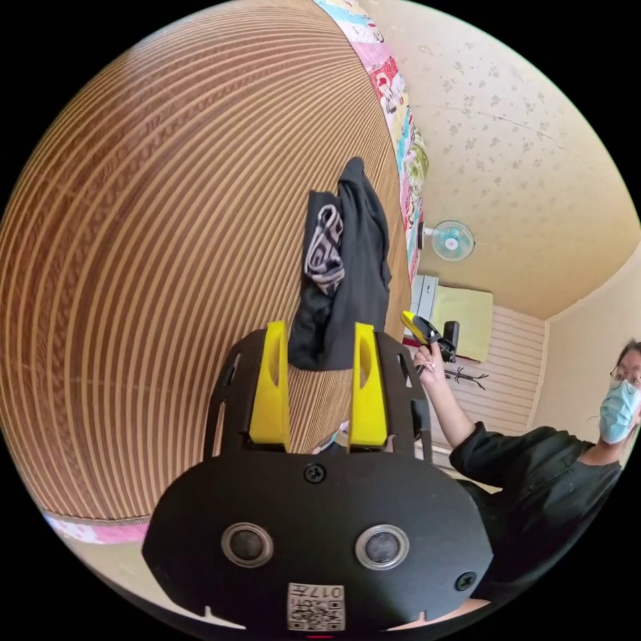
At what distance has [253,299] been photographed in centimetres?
15.7

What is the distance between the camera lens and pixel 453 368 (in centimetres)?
229.1

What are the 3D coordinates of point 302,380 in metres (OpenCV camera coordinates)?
(-0.031, 0.074, 0.259)

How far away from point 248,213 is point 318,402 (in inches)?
12.09

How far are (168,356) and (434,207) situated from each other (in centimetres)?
192.0

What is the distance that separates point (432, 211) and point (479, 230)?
503 millimetres

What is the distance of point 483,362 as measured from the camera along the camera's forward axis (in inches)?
86.55

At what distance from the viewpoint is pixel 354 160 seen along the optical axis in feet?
0.737

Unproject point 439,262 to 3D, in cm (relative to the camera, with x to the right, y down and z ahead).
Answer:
(143.4, -80.8, 199.8)

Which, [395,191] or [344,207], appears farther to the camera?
[395,191]

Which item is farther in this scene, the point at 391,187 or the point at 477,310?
the point at 477,310

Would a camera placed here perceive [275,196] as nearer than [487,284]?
Yes

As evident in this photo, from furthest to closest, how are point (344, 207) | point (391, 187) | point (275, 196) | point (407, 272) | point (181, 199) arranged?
point (407, 272), point (391, 187), point (344, 207), point (275, 196), point (181, 199)

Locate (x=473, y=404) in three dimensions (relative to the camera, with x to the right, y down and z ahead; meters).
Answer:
(2.211, 1.142, 2.128)

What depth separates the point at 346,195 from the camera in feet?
0.724

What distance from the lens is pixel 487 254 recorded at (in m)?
1.474

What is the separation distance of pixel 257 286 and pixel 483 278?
281.8 centimetres

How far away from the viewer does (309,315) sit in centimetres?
22.3

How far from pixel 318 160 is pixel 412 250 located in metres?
1.160

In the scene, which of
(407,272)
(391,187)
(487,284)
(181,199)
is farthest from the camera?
(487,284)

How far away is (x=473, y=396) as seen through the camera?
2.161 meters

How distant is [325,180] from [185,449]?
327 mm

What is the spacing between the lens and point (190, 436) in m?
0.120
